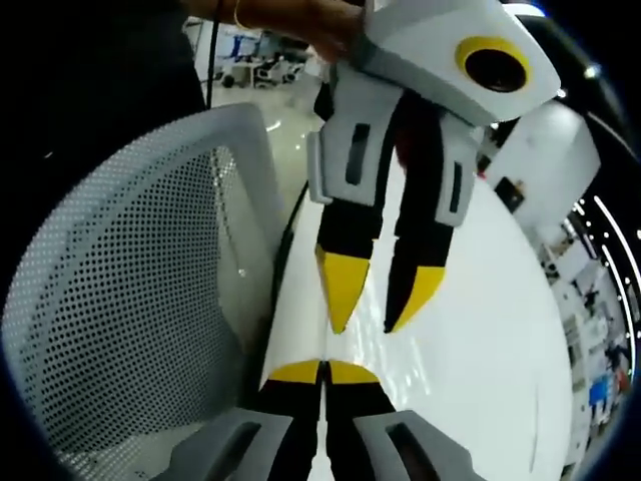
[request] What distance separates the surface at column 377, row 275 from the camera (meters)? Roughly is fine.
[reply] ~0.27m
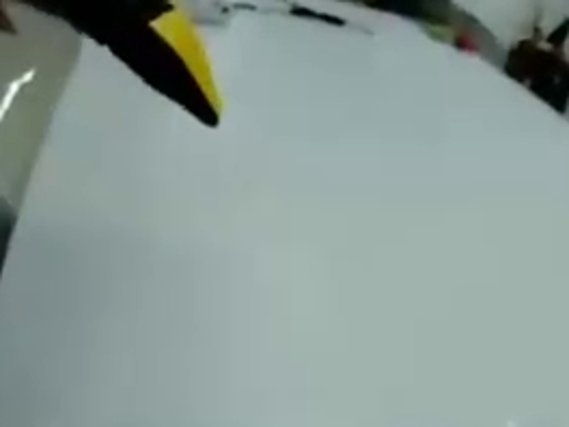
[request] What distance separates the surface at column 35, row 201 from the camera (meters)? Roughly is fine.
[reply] ~0.27m
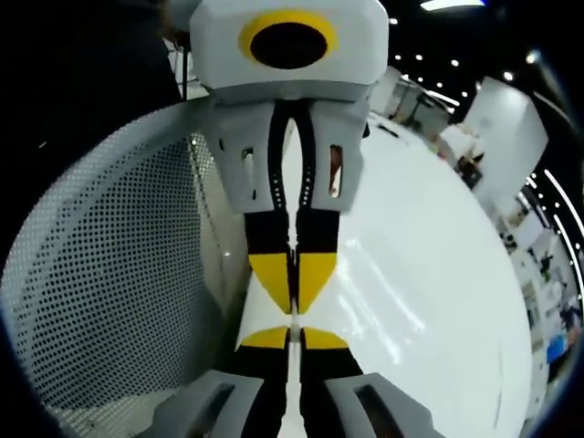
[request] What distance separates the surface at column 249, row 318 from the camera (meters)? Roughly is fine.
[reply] ~0.17m
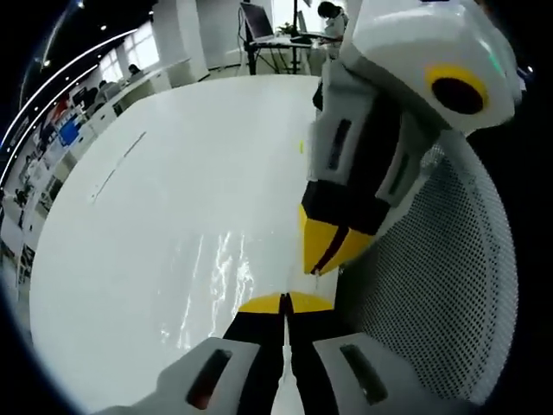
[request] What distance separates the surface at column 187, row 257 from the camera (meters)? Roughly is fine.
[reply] ~0.22m
